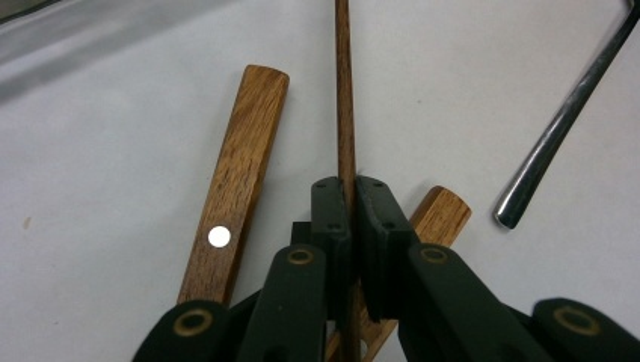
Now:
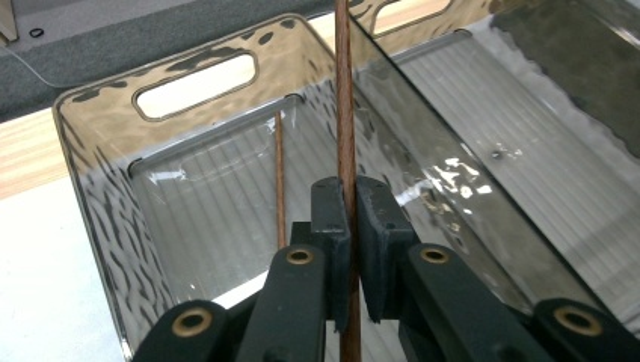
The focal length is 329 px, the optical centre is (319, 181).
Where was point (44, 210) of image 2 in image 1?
out of view
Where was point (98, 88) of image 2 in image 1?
out of view
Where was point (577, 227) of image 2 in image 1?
out of view
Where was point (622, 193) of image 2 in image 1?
out of view
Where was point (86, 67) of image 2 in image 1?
out of view
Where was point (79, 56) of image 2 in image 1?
out of view
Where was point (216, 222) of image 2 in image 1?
out of view
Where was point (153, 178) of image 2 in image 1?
out of view
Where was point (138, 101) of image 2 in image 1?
out of view
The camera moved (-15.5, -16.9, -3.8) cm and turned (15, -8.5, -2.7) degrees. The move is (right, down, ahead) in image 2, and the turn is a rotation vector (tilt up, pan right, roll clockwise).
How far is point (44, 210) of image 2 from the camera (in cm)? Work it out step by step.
In image 1: out of view, so can't triangulate
Depth by eye ≈ 23.0 cm
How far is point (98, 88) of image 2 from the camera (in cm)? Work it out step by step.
In image 1: out of view, so can't triangulate
Depth by eye ≈ 18.7 cm
